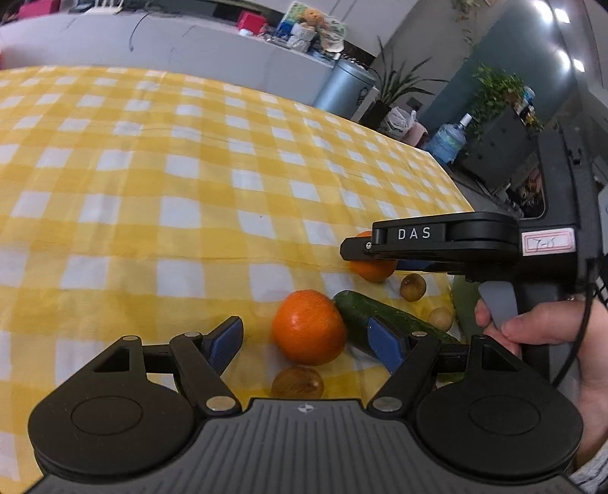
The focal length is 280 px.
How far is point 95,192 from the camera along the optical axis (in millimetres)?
165

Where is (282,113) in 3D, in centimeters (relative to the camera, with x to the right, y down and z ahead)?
(-3.4, -20.7, 38.4)

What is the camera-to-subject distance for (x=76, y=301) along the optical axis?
0.12 meters

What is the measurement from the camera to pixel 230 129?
293 millimetres

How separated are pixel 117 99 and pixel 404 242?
0.33 m

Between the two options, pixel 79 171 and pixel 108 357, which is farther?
pixel 79 171

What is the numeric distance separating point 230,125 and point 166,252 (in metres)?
0.20

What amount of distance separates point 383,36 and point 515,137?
1.91 metres

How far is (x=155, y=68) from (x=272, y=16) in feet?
2.56

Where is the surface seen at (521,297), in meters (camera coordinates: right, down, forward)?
(0.118, 0.024, 0.121)

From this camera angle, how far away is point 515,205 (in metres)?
3.54

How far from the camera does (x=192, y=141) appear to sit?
250mm

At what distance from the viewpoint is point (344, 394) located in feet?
0.55

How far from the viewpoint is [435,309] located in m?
0.24

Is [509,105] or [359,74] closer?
[359,74]

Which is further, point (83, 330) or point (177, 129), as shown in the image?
point (177, 129)

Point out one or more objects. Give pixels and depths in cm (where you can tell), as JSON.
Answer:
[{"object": "small brown fruit", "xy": [297, 382], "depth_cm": 14.0}, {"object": "cucumber", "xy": [380, 312]}, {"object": "white label", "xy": [547, 243], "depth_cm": 10.0}]

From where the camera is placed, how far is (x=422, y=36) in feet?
5.05
